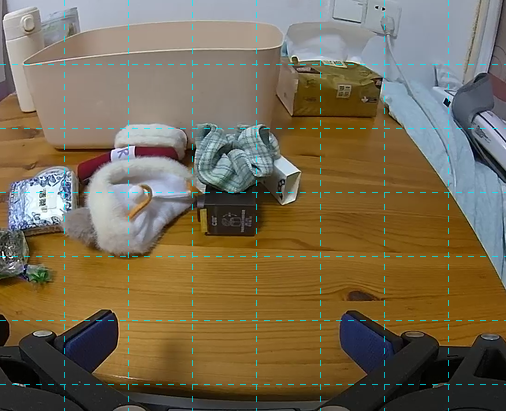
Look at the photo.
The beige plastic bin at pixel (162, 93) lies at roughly 316 mm from the camera.
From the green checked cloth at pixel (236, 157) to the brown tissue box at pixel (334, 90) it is 249 mm.
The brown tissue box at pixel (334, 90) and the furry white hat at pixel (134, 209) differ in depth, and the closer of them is the furry white hat.
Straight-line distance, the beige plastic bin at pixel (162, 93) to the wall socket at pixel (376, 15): 612 mm.
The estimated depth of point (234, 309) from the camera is 217 mm.
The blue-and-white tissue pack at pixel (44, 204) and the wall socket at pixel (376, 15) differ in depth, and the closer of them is the blue-and-white tissue pack.
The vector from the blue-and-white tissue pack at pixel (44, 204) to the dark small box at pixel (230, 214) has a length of 155 mm.
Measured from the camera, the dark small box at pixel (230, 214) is 258 mm away.
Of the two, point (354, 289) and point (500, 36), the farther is point (500, 36).
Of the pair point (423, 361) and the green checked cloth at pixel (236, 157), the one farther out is the green checked cloth at pixel (236, 157).
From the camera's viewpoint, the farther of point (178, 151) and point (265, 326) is point (178, 151).
